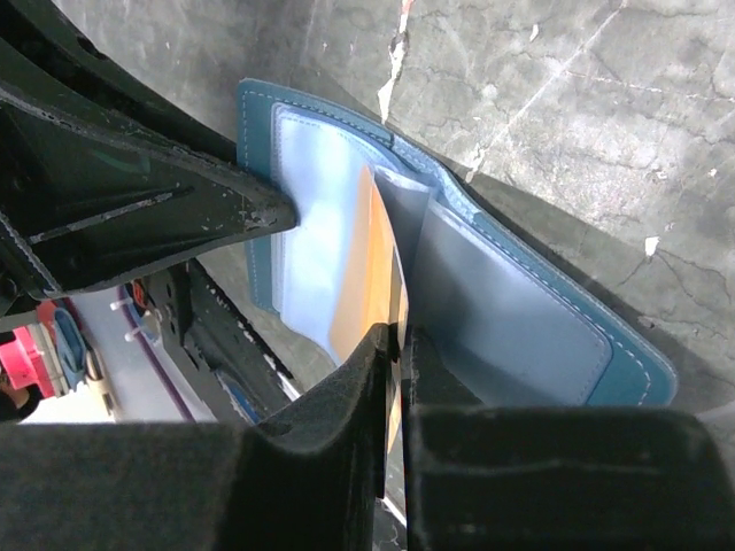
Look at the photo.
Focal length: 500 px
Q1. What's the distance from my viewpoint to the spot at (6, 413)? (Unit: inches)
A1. 50.2

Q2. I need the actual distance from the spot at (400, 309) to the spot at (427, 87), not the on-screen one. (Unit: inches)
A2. 2.4

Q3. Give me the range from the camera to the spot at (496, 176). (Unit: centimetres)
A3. 12.4

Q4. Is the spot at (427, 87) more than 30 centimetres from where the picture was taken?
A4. No

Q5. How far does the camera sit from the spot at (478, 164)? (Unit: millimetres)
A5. 127

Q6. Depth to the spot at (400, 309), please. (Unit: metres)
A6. 0.138

